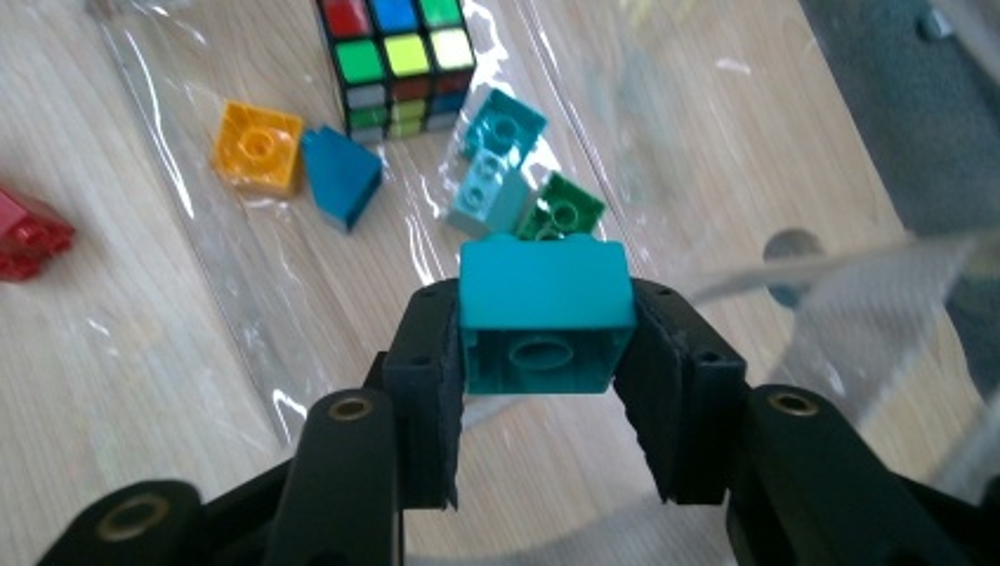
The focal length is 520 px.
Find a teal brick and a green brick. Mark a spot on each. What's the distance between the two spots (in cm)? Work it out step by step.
Teal brick: pixel (543, 314), depth ≈ 8.4 cm
Green brick: pixel (564, 213), depth ≈ 24.6 cm
Difference across the image ≈ 4.5 cm
Depth difference = 24.6 - 8.4 = 16.2 cm
Distance = sqrt(difference across the image^2 + depth difference^2) = sqrt(4.5^2 + 16.2^2) = 16.8 cm
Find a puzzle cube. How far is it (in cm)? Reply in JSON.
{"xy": [395, 55], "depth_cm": 19.7}
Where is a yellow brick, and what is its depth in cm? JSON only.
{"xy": [258, 147], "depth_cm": 22.0}
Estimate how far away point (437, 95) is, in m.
0.22
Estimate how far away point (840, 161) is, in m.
0.32
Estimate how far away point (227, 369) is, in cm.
22.5
